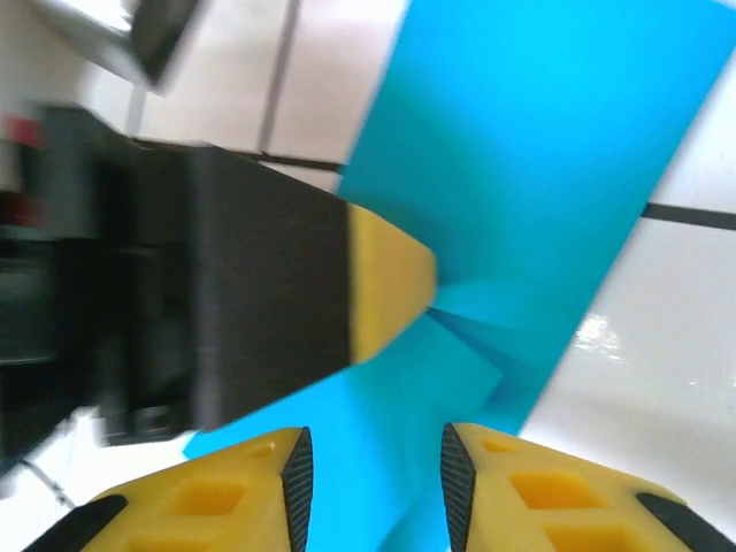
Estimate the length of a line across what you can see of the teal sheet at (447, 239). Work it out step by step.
Actual size ≈ 9.1 cm
Opposite edges: (342, 181), (582, 315)
Size in pixels = √((582 - 342)² + (315 - 181)²) = 275 px
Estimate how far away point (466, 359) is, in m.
0.14
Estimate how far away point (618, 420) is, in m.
0.12
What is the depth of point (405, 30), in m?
0.15
